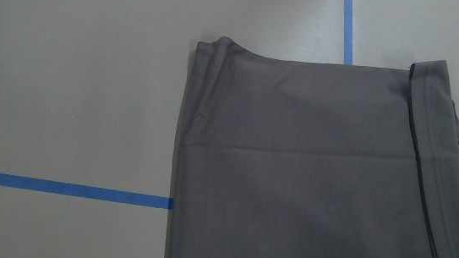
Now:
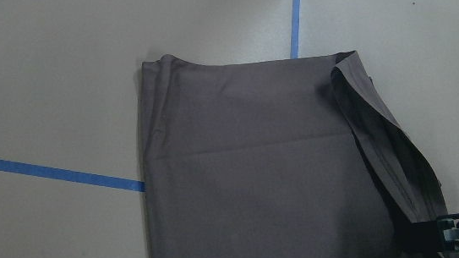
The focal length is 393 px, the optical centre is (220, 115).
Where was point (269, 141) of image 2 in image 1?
[323, 152]
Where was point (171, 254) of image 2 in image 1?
out of view
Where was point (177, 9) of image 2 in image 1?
[217, 7]
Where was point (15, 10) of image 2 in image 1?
[45, 15]
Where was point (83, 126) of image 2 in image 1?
[119, 139]
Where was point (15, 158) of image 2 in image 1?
[48, 176]
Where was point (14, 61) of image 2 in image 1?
[45, 70]
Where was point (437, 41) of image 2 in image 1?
out of view
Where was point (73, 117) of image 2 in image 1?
[109, 129]
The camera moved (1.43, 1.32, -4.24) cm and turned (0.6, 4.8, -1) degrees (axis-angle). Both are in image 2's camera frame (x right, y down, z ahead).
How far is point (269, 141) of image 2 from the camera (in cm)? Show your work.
In image 1: (323, 152)
Lens distortion: small
Without the rotation = (323, 152) rotated by (-0.6, -4.8, 1) degrees = (288, 157)
Parallax in x = 288 - 269 = 19 px
Pixels from centre = 288 - 220 = 68 px
Depth = (focal length * move right - pixels from centre * move ahead) / parallax = (393 * 1.43 - 68 * (-4.24)) / 19 = (561.99 - (-288.32)) / 19 = 850.31 / 19 = 44.8 cm
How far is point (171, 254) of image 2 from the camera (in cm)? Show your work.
In image 1: out of view, so can't triangulate
Depth by eye ≈ 37.4 cm
